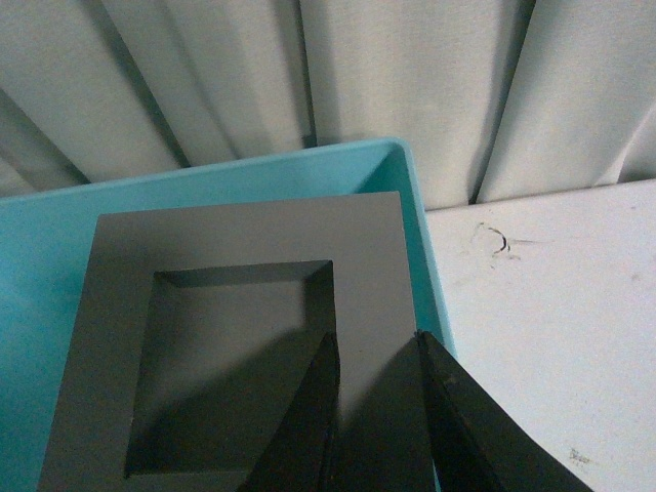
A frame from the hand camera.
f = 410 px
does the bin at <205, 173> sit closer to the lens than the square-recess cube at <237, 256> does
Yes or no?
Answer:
no
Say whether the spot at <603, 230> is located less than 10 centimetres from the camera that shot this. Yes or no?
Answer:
no
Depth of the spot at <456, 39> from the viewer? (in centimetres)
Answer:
20.3 centimetres
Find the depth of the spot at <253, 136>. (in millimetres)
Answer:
240 millimetres
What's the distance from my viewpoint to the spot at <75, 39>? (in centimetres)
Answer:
19.8 centimetres
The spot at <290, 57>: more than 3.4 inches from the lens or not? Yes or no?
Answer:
yes
